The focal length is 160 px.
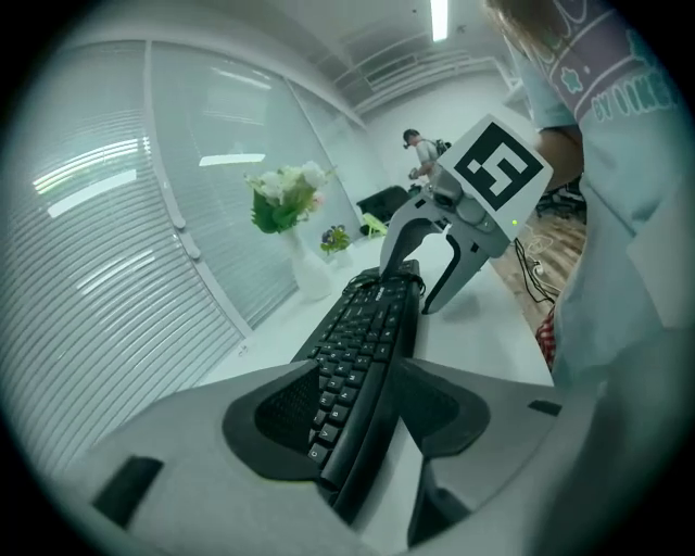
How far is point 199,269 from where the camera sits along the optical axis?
1.189 feet

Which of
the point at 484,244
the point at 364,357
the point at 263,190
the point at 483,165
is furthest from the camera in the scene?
the point at 263,190

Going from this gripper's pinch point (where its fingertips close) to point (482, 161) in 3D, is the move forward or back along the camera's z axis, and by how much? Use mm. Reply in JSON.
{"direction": "back", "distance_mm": 19}

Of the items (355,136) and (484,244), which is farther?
(355,136)

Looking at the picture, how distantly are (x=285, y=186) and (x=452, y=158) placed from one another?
0.995 feet

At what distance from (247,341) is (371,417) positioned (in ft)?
1.411

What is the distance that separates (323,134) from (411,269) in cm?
154.9

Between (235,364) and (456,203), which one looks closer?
(456,203)

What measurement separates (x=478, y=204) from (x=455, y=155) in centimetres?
4.6

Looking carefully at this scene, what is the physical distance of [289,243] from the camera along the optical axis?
1.311 feet

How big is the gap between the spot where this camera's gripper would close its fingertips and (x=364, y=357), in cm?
5.9

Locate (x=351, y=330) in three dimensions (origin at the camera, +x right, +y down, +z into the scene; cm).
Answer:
(-0.1, 7.1, 21.1)

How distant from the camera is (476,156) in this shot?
0.092m

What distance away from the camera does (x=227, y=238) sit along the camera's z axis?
46.2 cm

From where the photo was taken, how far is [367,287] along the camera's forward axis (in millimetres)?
300

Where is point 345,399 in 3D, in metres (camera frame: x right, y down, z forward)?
(-0.005, 0.108, 0.125)

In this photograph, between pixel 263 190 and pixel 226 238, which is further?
pixel 226 238

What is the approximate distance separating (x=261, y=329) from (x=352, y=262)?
398mm

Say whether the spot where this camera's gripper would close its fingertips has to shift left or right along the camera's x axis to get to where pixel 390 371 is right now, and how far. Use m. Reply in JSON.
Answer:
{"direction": "right", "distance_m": 0.027}

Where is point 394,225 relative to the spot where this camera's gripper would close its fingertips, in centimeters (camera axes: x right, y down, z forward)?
(4.2, -11.4, 7.2)

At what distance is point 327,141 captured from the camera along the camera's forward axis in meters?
1.171

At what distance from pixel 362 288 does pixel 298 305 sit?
26.8 cm

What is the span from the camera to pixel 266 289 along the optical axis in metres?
0.550

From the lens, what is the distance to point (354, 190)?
134.2 centimetres

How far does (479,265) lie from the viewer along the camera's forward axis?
0.134 metres

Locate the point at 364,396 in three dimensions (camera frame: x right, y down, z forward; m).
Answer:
(0.010, 0.102, 0.121)

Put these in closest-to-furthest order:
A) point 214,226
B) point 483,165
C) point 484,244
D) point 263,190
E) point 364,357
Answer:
point 483,165 < point 484,244 < point 364,357 < point 263,190 < point 214,226
